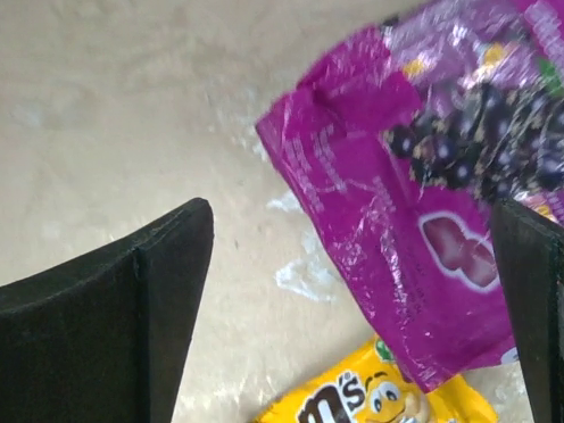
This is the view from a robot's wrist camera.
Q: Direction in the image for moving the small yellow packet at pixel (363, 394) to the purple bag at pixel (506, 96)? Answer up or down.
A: up
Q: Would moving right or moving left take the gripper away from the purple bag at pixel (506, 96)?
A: left
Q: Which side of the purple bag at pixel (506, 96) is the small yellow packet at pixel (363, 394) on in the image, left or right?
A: left
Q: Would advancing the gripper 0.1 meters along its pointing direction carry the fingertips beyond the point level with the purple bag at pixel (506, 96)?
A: yep
